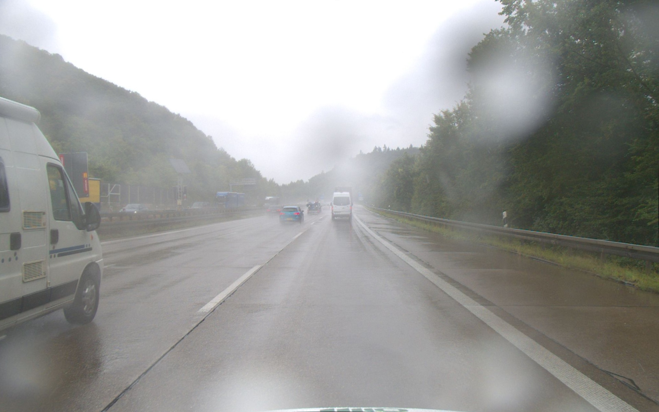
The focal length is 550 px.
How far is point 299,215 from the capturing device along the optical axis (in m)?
42.7

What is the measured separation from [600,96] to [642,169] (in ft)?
11.1

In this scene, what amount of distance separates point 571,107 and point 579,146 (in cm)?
149

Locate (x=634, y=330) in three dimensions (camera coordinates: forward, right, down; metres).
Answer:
(6.73, 3.64, 1.48)

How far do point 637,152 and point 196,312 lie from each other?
18.6 meters

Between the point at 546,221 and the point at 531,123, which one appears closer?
the point at 546,221

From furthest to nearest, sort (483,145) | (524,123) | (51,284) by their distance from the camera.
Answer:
(483,145) → (524,123) → (51,284)

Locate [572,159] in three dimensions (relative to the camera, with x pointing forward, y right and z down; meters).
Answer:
(23.02, 9.88, -1.73)

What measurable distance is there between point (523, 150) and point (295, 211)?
1964cm

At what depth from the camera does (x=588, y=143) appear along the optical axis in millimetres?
21007

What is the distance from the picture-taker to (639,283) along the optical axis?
411 inches

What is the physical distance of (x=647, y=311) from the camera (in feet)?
25.9

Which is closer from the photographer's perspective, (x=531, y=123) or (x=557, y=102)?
(x=557, y=102)

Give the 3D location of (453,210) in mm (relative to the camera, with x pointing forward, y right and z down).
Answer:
(45615, 9744, 661)

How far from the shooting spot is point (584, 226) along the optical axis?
23.2 m

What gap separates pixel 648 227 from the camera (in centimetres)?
1903

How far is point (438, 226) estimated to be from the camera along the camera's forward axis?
33800mm

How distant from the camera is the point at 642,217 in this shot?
58.6 ft

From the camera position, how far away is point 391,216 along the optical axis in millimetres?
59499

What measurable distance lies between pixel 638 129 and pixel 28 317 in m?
20.5

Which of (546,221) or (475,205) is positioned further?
(475,205)

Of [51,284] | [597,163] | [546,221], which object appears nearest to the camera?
[51,284]

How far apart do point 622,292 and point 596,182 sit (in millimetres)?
12852
